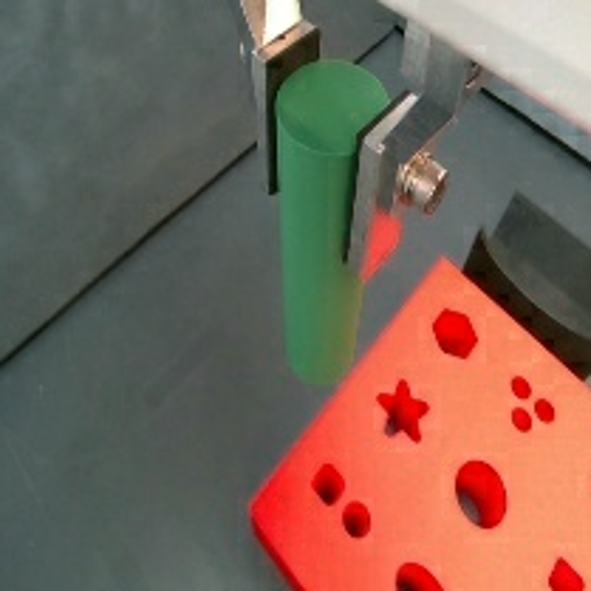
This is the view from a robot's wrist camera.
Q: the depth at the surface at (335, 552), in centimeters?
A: Approx. 28.1 cm.
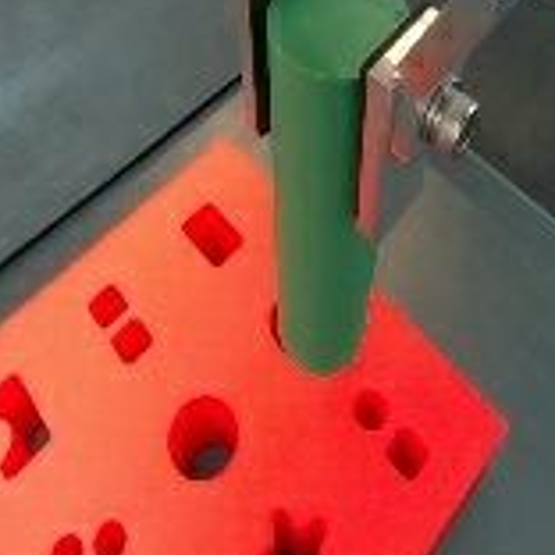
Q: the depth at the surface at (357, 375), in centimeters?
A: Approx. 29.8 cm.
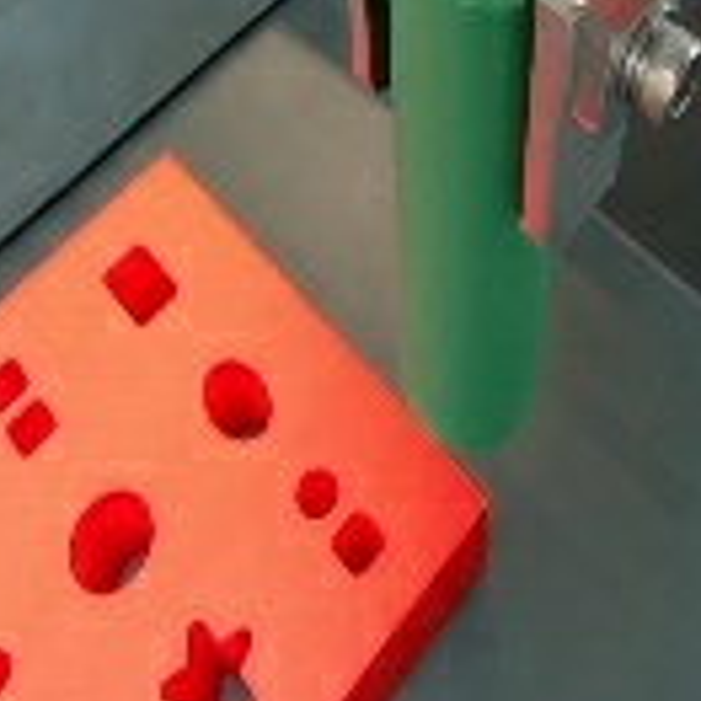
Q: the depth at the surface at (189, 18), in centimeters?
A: Approx. 53.6 cm.
